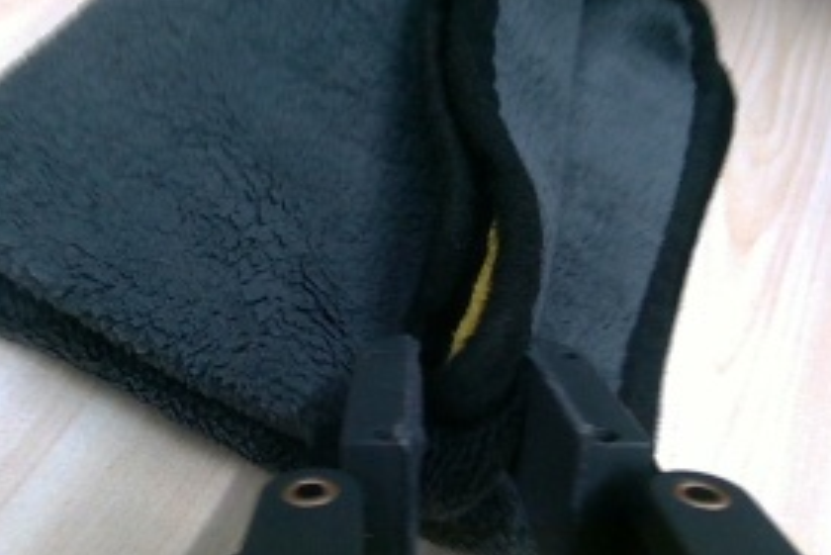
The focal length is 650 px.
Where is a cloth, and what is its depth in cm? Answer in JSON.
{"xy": [206, 206], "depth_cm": 12.6}
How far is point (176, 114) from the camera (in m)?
0.131
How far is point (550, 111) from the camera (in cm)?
15.5
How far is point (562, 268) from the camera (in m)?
0.147
